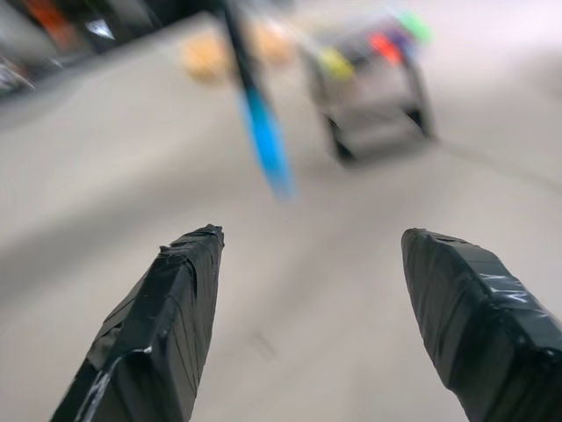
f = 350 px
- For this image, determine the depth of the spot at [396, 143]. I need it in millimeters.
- 281 millimeters
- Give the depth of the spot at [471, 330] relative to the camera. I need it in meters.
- 0.064 meters
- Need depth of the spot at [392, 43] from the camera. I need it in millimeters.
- 243 millimeters
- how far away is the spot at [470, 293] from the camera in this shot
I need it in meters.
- 0.065 meters
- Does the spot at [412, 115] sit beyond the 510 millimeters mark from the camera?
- no
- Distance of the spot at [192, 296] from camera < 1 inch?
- no
